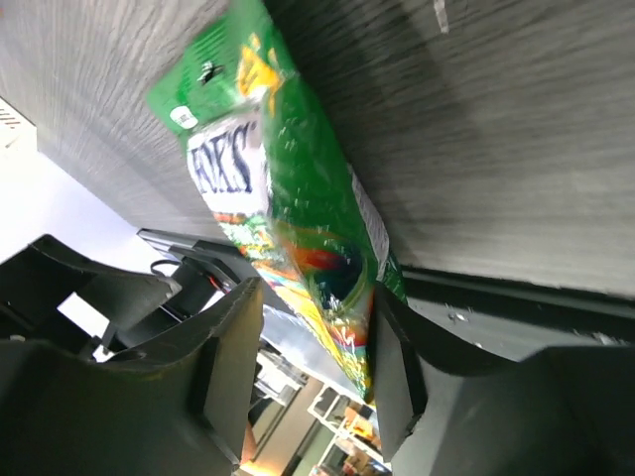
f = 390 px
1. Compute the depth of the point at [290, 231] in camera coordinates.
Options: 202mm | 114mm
114mm
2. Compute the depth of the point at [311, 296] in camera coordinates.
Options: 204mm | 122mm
122mm
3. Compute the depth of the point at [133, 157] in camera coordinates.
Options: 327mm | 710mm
327mm
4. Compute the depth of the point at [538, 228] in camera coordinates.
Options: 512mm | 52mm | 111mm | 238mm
111mm
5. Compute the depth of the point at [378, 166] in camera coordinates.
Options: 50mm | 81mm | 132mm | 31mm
132mm
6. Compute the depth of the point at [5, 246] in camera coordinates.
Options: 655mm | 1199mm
655mm
